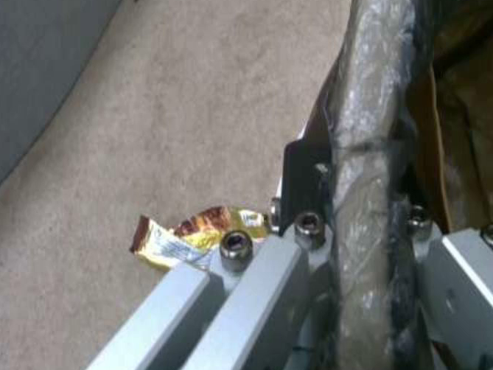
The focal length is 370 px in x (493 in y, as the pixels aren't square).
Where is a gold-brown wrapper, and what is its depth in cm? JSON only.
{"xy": [190, 242], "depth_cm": 49.1}
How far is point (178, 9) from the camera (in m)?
0.766
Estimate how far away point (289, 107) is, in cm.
60.1
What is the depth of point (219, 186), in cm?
55.0
